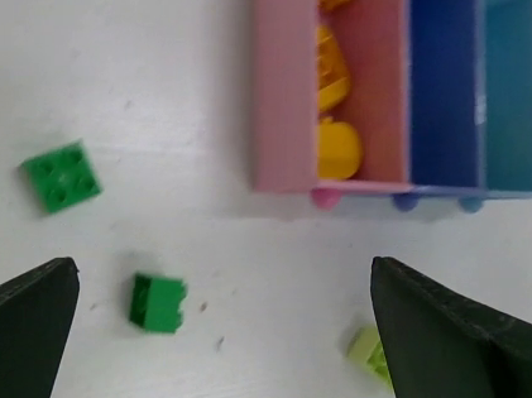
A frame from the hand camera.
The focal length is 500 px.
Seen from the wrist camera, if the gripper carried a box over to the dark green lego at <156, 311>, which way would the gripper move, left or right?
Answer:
left
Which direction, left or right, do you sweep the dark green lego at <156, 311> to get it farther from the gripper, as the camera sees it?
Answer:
left
